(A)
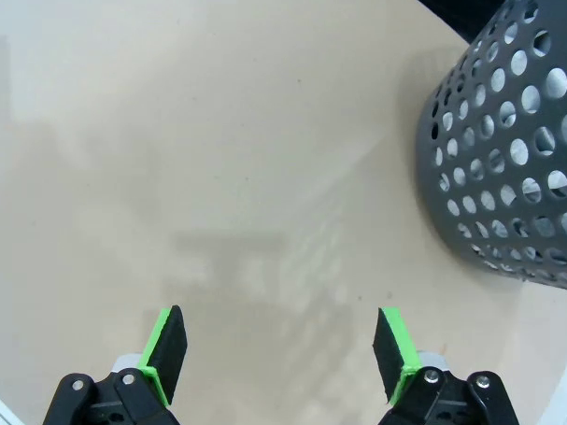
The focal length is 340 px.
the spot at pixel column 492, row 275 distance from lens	0.279 m
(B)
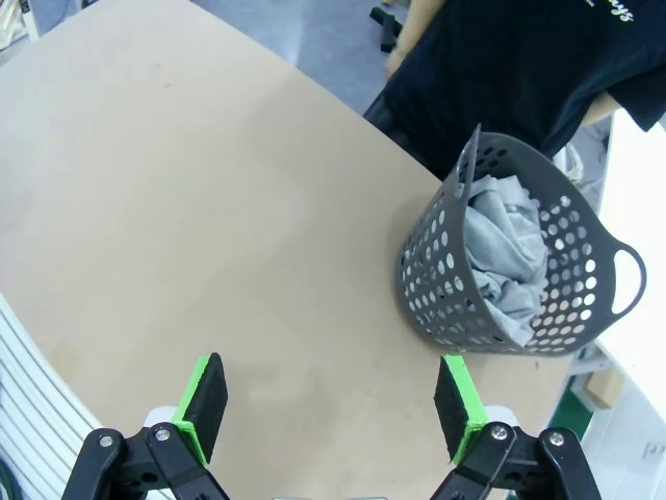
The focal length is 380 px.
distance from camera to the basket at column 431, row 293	0.393 m
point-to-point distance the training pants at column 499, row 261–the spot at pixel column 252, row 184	0.340 m
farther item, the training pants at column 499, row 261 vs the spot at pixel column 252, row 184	the spot at pixel column 252, row 184
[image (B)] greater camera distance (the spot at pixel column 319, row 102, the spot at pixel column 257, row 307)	the spot at pixel column 319, row 102
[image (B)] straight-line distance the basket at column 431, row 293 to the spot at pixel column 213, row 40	0.577 m
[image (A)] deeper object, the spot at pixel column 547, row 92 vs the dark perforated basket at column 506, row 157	the dark perforated basket at column 506, row 157
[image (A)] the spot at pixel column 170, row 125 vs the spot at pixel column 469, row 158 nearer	the spot at pixel column 469, row 158
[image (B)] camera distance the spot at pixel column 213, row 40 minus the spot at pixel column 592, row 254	0.184 m
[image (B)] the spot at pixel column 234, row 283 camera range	0.453 m
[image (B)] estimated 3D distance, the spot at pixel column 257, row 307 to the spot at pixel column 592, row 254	0.431 m
